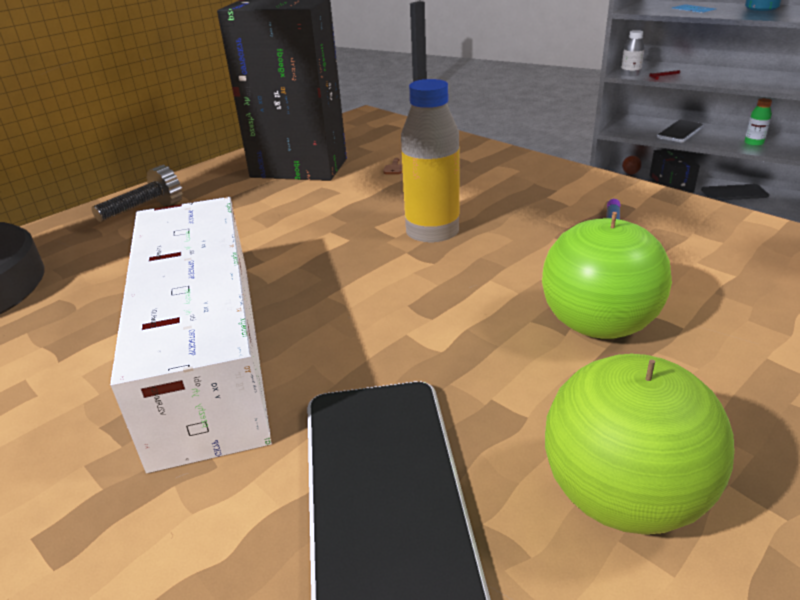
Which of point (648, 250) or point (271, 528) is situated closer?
point (271, 528)

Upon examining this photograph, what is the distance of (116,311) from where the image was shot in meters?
0.49

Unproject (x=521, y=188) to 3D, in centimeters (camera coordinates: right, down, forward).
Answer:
(11.8, -10.8, 62.8)

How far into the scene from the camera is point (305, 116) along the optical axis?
63.1 centimetres

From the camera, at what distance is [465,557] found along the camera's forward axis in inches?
11.48

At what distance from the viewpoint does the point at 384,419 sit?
366 mm

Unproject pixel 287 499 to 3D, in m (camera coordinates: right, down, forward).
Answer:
(-0.058, 0.103, 0.334)

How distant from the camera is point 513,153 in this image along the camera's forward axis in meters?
0.70

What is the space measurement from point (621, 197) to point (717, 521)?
357mm

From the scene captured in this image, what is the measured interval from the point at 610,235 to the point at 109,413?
1.063 ft

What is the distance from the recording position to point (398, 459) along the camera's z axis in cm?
34.1

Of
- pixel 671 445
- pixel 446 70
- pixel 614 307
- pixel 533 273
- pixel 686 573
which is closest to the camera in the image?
pixel 671 445

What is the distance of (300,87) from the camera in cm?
61.6

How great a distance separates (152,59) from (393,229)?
378 mm

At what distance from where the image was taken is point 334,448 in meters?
0.35

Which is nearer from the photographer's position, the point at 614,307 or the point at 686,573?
the point at 686,573

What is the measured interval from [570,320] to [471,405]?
8.6cm
